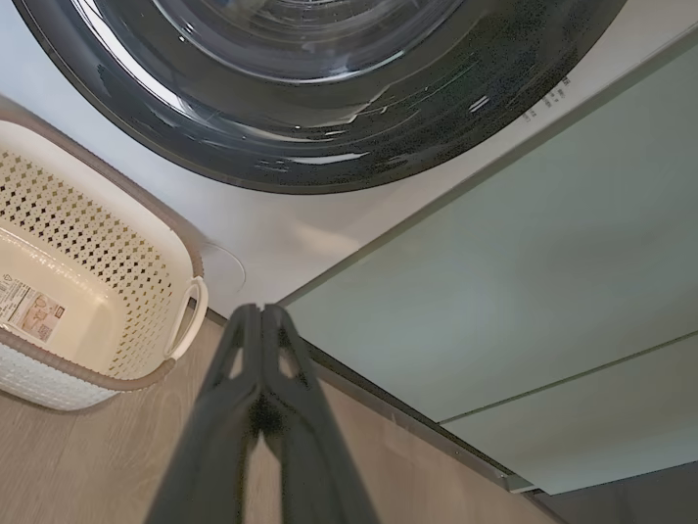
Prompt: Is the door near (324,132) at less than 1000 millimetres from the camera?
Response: Yes

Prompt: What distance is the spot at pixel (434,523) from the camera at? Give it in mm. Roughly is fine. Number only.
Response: 890

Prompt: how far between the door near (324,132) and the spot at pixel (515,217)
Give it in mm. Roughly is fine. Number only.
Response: 237

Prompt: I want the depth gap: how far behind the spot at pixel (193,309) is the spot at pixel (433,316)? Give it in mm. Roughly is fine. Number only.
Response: 145

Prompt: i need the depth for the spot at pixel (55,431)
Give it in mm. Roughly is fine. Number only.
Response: 455

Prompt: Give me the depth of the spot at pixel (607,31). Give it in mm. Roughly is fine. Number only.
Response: 399

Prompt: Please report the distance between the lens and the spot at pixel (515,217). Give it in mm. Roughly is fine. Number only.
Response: 544

